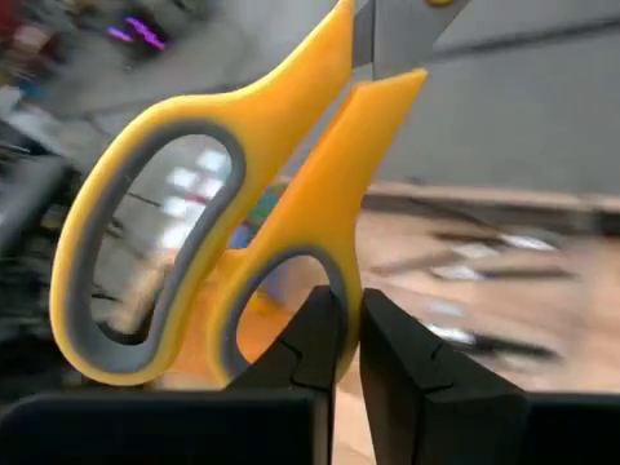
**Is the point at (193, 261) less than 2 inches away from where the picture was taken?**
no

**Pick the farther one: the point at (184, 397) or the point at (299, 206).**
the point at (299, 206)

**Estimate the distance from the camera to the point at (262, 27). Answer in inches.**
about 148.5 inches

**Camera-to-point at (345, 302) range in inches?**
about 3.9 inches

**From the camera, how far is the point at (218, 229) in inches?**
about 3.6 inches

**Based on this photo, what's the distance between the point at (262, 27) and the point at (184, 397) in inches?**
about 165.1 inches

**What's the distance to the point at (527, 35) from the camera position in inches?**
about 77.2 inches

